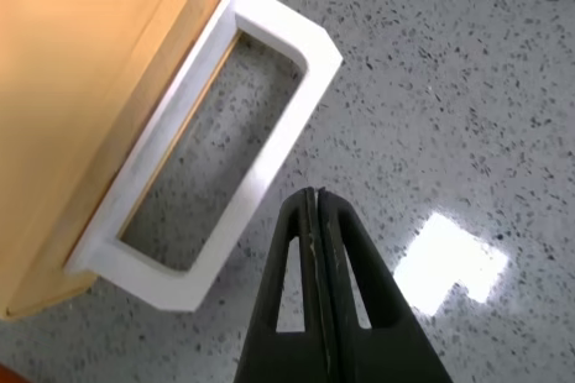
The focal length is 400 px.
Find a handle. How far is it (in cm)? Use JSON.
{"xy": [172, 289], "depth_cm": 17.7}
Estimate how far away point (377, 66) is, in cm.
22.1
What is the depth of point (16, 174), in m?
0.145
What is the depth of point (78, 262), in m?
0.167
